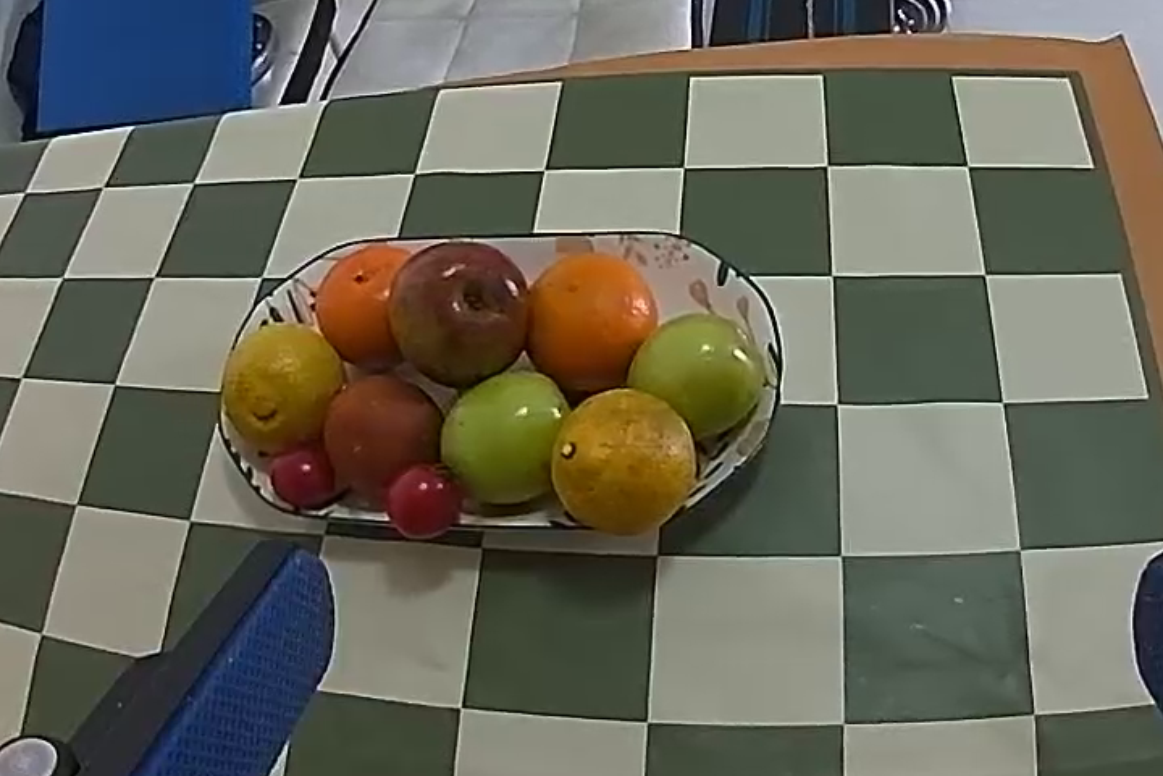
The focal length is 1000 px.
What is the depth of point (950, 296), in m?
0.494
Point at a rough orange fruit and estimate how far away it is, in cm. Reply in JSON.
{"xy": [588, 303], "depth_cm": 43.5}
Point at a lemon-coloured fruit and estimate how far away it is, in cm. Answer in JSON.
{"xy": [624, 464], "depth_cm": 36.6}
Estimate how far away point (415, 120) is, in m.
0.590
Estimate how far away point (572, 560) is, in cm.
42.2
